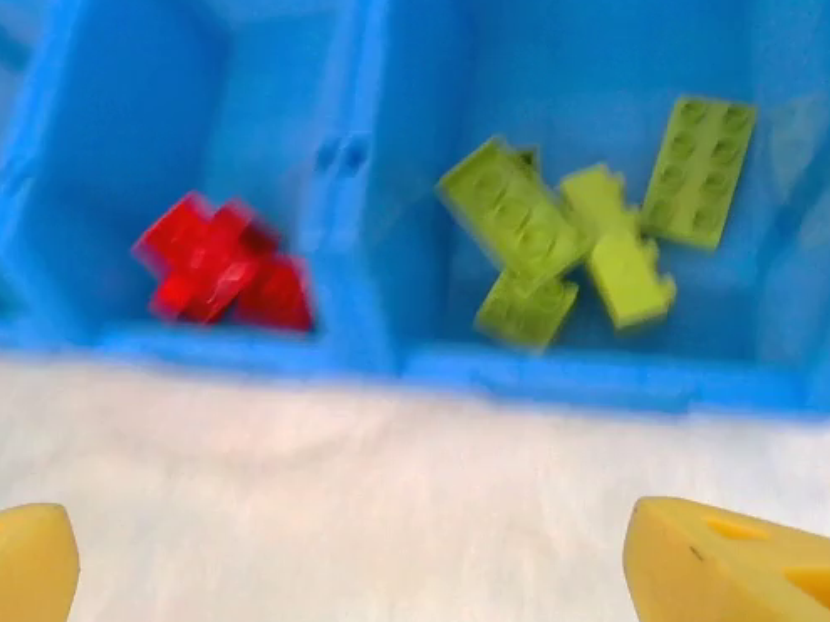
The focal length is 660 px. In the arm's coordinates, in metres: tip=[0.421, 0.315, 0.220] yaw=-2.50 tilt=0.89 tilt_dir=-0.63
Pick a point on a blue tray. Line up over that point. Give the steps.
Blue tray: pixel (614, 376)
Spot straight below the gripper: (517, 543)
Offset right in the image ≈ 0.045 m
Offset up in the image ≈ 0.051 m
Image right, in the arm's axes = (cos(yaw), sin(yaw)) = (cos(-2.50), sin(-2.50)) = (-0.801, -0.598)
Image up, in the arm's axes = (-sin(yaw), cos(yaw)) = (0.598, -0.801)
Move = offset right × image right + offset up × image up = 0.045 × (-0.801, -0.598) + 0.051 × (0.598, -0.801) = (-0.006, -0.068) m
Target = tip + move = (0.421, 0.315) + (-0.006, -0.068) = (0.415, 0.247) m
Distance to move = √((-0.006)² + (-0.068)²) = 0.068 m
Lined up before moving (within 0.02 m)? 0.068 ≥ 0.02, so no
